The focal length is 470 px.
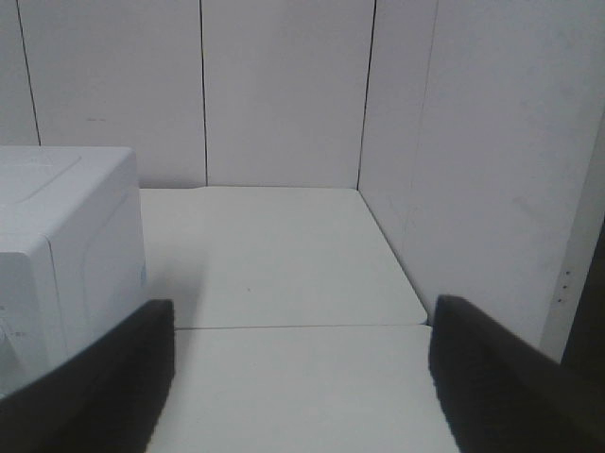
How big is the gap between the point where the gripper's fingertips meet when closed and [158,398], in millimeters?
37

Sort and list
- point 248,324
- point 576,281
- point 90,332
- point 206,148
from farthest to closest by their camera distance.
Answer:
point 206,148, point 248,324, point 90,332, point 576,281

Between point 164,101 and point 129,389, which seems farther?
point 164,101

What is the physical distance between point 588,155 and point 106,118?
98.3cm

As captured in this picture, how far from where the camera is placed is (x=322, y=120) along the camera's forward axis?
3.658ft

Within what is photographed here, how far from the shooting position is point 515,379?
8.0cm

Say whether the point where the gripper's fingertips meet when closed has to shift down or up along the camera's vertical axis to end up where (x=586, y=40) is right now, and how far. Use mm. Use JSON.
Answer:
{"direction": "up", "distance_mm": 168}

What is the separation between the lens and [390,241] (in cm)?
91.7

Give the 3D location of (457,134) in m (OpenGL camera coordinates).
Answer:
(0.203, 0.097, -0.622)

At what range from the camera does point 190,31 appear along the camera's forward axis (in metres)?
1.014

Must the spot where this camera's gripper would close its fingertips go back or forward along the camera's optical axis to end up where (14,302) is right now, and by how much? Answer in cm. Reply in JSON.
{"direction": "forward", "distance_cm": 22.7}

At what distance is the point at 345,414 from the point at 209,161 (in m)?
0.750

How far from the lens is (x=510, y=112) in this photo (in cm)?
49.8

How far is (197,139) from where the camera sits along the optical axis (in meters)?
1.114

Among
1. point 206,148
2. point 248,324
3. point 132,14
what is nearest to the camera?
point 248,324

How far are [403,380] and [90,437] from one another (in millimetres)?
570

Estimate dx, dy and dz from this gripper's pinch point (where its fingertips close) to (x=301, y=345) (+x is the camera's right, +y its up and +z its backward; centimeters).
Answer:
(-0.2, -15.7, -52.5)

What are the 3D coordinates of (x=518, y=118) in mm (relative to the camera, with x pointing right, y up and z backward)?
(220, 92, -484)

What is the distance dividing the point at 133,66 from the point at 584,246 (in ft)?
3.097

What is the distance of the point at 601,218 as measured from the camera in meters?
0.377

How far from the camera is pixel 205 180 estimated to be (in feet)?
3.784

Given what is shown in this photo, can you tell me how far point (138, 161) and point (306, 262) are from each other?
1.731ft

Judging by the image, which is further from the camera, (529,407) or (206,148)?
(206,148)

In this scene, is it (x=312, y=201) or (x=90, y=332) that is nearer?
(x=90, y=332)

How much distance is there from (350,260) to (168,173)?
526 mm

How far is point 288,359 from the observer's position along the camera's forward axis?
61.8cm

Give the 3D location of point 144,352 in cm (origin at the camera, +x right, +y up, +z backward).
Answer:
(-3.2, -3.0, -9.7)
